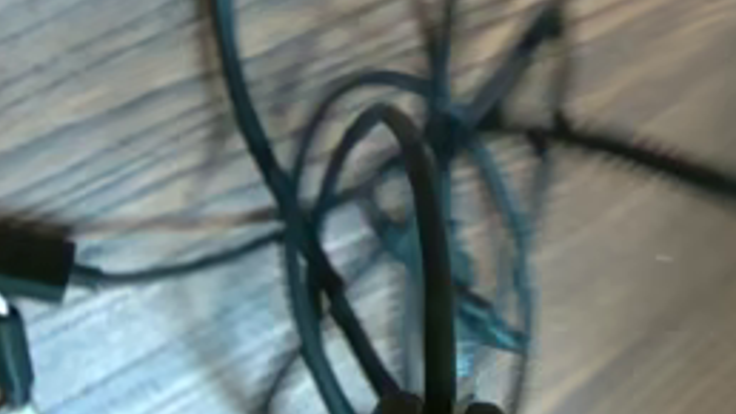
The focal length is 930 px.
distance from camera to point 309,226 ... 10 inches
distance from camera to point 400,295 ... 11 inches
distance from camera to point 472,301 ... 11 inches
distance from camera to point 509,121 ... 11 inches
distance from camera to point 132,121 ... 9 inches
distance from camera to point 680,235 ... 13 inches
